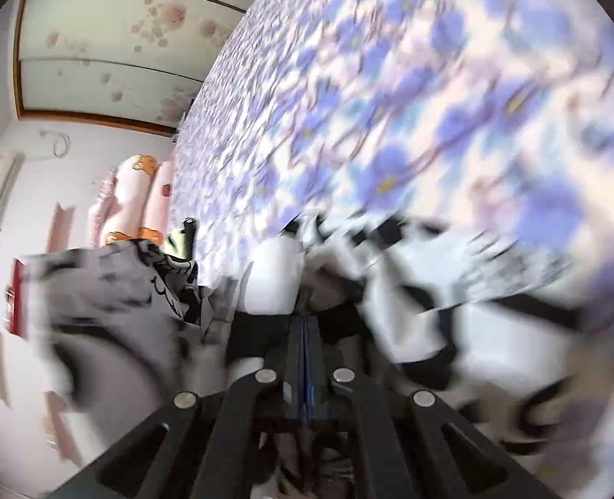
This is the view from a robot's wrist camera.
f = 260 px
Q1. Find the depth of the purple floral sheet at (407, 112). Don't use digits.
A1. sixteen centimetres

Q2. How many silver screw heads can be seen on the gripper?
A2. Four screw heads.

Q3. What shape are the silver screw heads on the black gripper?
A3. The screw heads are round.

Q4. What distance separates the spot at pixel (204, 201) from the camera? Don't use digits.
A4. fifty-seven centimetres

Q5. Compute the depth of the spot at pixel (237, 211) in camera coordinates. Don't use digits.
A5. thirty-nine centimetres

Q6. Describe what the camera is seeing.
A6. A black gripper points toward crumpled black, white and grey fabric lying on a bed-like surface with a purple and blue floral cover. In the background there are pinkish rolled or cushion-like items, a pale wall and a light panel with a brown frame.

